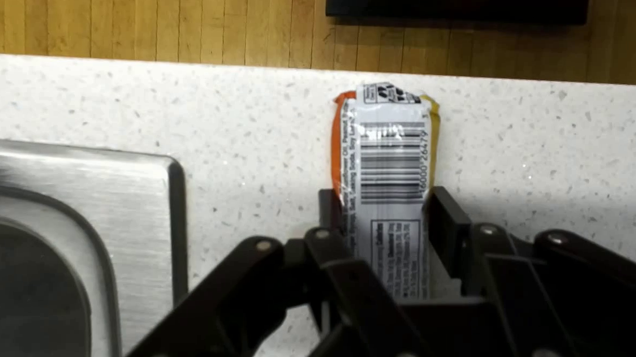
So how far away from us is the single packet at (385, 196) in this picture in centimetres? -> 16.3 centimeters from the camera.
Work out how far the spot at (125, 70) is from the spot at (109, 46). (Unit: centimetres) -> Around 101.4 centimeters, point to point.
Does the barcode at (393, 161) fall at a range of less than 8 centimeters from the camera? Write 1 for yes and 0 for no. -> 0
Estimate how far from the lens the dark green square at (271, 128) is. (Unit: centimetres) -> I don't see the dark green square anywhere in the frame.
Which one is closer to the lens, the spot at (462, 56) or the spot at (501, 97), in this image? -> It's the spot at (501, 97).
